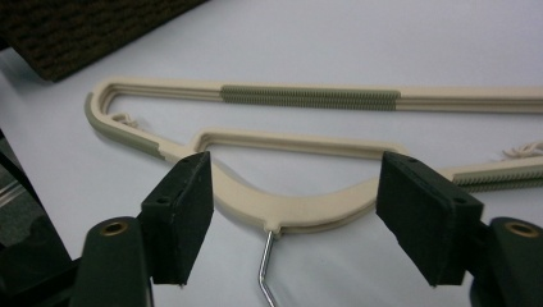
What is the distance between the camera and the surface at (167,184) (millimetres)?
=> 79 mm.
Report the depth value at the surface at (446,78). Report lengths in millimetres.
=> 234 mm.
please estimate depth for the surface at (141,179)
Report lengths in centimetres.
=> 20.9 cm.
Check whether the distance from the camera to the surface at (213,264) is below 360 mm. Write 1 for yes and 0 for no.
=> 1
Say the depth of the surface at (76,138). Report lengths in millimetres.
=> 248 mm.
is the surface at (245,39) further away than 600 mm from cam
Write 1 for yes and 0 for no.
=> 0
